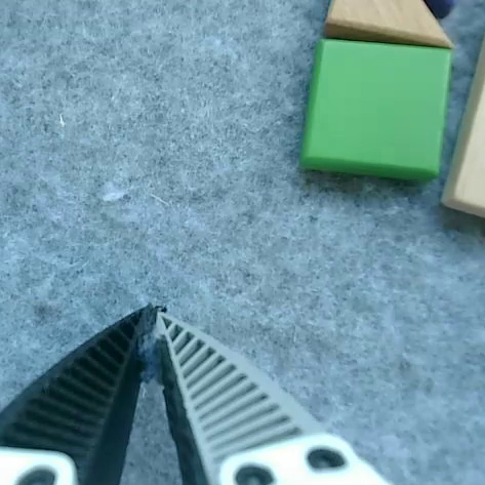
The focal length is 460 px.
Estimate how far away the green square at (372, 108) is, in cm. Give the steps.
Real size ≈ 3.4 cm
Edge pixels: (309, 101), (444, 116)
Size in pixels = √((444 - 309)² + (116 - 101)²) = 136 px
Depth = focal length · real size / size in pixels = 460 · 3.4 / 136 = 11.5 cm
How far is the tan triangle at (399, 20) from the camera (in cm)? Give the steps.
Real size ≈ 2.9 cm
Edge pixels: (328, 15), (438, 24)
Size in pixels = √((438 - 328)² + (24 - 15)²) = 110 px
Depth = focal length · real size / size in pixels = 460 · 2.9 / 110 = 12.1 cm
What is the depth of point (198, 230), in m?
0.133
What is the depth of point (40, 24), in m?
0.145
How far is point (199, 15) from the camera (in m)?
0.139
